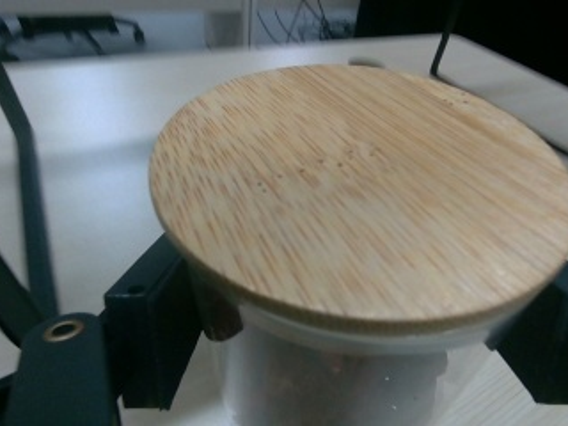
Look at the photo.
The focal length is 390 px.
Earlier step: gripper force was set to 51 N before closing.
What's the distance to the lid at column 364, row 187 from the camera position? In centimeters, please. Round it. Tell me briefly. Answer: It's about 7 centimetres away.
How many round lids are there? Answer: There is one round lid.
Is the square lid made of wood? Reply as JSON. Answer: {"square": false, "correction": "The lid is round, not square.", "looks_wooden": true}
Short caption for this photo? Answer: Gripper around a wooden-lidded jar
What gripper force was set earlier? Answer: 51 N
